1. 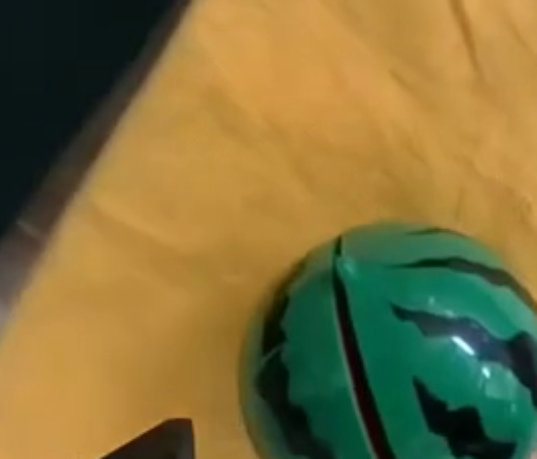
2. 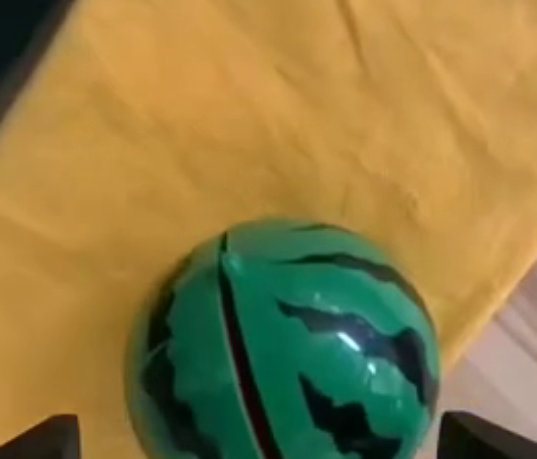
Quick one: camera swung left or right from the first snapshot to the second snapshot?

right

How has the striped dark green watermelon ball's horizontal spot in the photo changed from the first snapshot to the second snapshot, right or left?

left

